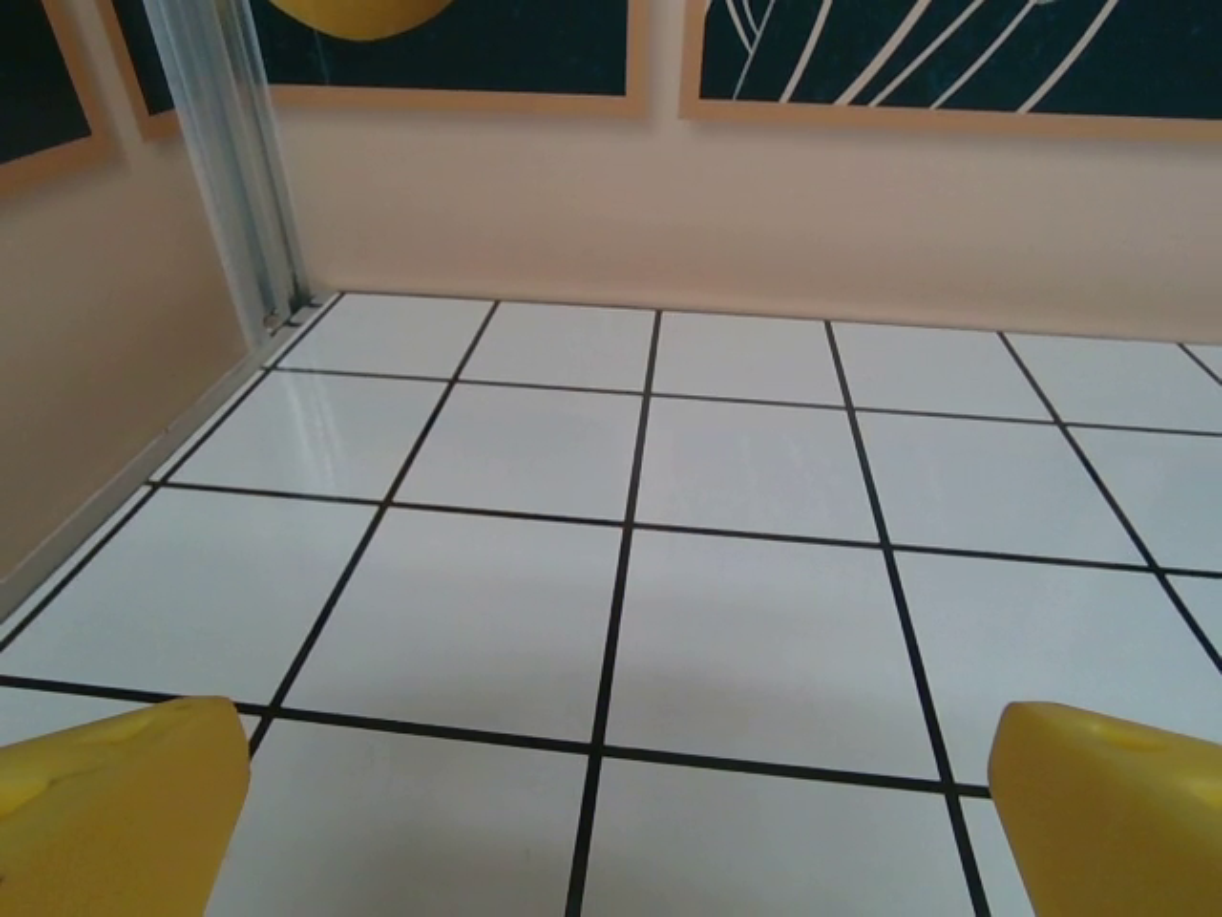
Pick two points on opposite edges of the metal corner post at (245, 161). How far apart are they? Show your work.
Real span ≈ 5.2 cm
Endpoints: (195, 176), (277, 152)
Span in the image = √((277 - 195)² + (176 - 152)²) = 85 px
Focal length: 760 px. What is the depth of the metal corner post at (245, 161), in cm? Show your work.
Distance = focal length × real span / span in the image = 760 × 5.2 / 85 = 46.5 cm
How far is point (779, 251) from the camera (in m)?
0.47
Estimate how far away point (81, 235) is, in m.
0.36
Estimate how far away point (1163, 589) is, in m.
0.27
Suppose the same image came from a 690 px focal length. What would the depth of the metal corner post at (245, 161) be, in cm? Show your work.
Distance = focal length × real span / span in the image = 690 × 5.2 / 85 = 42.2 cm
